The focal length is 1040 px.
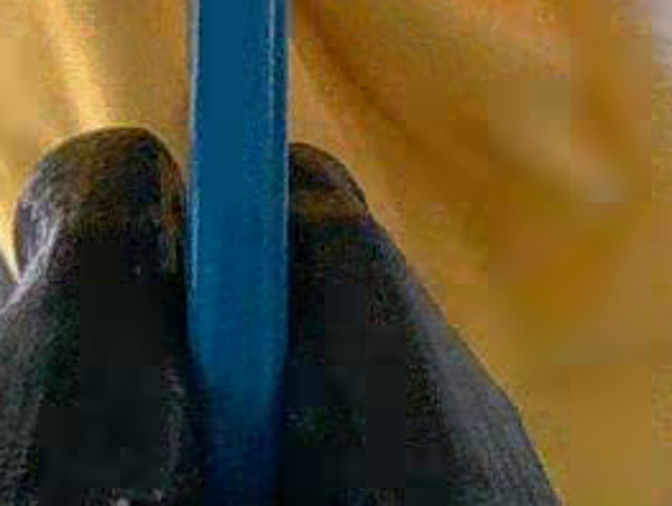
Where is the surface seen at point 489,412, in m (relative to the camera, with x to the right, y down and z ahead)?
(0.009, 0.010, 0.067)

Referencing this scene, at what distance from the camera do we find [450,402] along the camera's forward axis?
2.58 inches

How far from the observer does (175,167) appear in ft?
0.277

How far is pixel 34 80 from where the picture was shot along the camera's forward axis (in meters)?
0.108

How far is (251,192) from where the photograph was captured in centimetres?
6.8

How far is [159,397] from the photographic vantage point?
63mm

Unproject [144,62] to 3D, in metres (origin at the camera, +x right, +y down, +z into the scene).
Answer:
(-0.020, -0.020, 0.106)

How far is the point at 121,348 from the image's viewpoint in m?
0.065

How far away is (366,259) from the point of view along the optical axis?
0.076 metres

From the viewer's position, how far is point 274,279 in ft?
0.223

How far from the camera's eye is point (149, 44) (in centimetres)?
10.6

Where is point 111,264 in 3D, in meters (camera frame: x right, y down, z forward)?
(-0.016, 0.001, 0.071)

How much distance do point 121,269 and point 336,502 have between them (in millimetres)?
22
